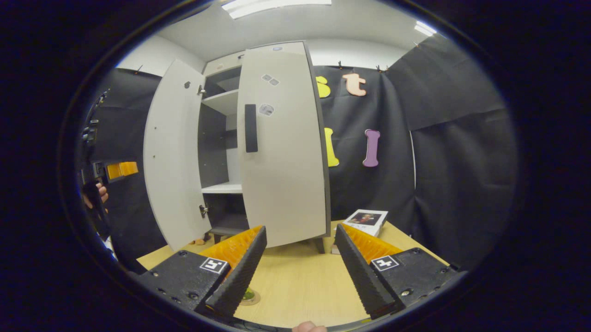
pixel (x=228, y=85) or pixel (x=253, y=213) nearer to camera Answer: Pixel (x=253, y=213).
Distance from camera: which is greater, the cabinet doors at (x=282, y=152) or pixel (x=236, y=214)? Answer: Pixel (x=236, y=214).
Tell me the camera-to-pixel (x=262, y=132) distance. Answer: About 16.6 in.
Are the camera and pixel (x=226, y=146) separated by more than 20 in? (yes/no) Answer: Yes.
